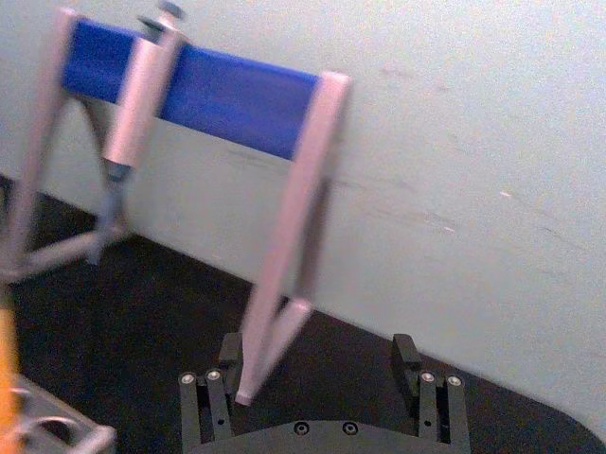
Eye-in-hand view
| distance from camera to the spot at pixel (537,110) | 33.5cm |
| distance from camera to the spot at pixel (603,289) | 36.2cm |
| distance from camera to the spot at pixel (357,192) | 41.4cm |
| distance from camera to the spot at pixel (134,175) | 52.0cm |
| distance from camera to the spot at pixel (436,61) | 35.0cm |
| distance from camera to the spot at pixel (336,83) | 27.2cm |
